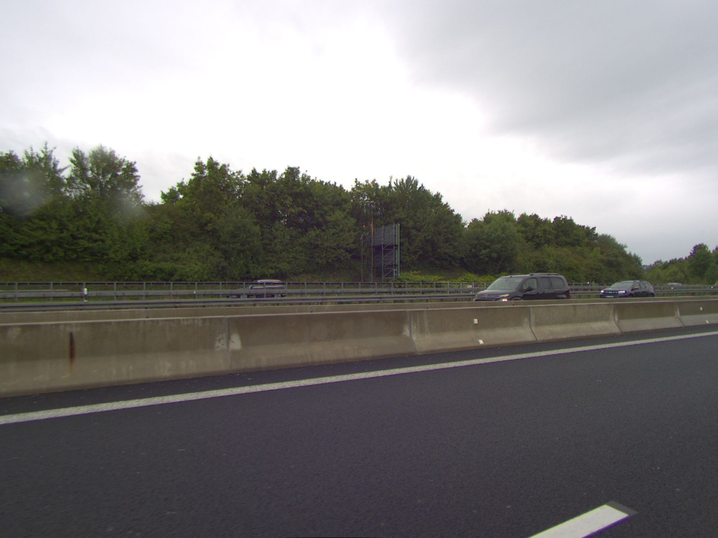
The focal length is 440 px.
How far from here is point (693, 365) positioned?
7735 mm

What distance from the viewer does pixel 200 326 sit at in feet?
20.7

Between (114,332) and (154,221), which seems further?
(154,221)

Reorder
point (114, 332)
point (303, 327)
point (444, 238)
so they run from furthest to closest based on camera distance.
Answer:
point (444, 238) → point (303, 327) → point (114, 332)

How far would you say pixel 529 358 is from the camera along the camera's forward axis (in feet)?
25.9

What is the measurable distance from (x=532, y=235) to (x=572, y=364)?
78.1 m

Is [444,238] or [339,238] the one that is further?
[444,238]

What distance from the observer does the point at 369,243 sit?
5211cm

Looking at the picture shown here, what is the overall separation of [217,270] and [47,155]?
1806 cm

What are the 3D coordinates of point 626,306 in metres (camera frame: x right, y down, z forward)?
(7.52, 1.03, 12.85)

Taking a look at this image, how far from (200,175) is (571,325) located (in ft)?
147

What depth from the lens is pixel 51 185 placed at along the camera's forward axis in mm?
42847

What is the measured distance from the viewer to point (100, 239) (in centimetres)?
3798

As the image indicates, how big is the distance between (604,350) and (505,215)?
7306 cm

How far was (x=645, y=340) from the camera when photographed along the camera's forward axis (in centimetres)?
1039

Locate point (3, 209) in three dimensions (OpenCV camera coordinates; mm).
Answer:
(-29931, -4848, 35816)

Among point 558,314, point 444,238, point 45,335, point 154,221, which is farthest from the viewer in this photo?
point 444,238

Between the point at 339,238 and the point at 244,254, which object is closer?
the point at 244,254

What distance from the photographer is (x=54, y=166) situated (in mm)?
37043

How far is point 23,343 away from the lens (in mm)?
5170

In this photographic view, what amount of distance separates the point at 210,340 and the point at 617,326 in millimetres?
10750

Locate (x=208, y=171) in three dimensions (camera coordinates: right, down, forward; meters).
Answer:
(-15.93, -9.87, 46.07)

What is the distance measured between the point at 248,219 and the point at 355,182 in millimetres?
18622
